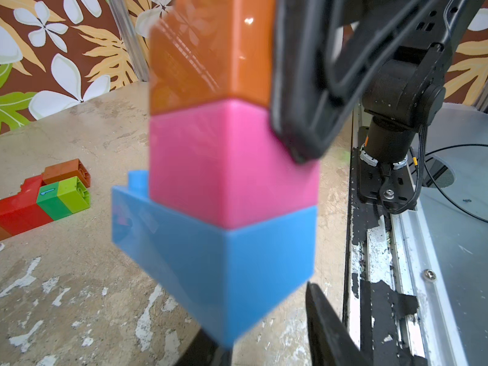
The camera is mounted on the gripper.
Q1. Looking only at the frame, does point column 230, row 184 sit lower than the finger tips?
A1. no

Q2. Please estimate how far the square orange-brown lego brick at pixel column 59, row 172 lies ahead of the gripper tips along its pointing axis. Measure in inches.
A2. 7.7 inches

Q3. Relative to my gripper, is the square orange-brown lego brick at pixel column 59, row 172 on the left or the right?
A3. left

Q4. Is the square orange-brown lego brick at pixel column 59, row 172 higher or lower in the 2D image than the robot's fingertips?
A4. higher

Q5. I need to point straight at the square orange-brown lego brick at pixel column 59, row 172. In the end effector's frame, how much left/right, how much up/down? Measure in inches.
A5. left: 11.6 inches / down: 1.2 inches

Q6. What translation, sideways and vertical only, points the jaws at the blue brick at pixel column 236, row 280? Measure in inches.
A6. left: 0.3 inches / up: 2.2 inches

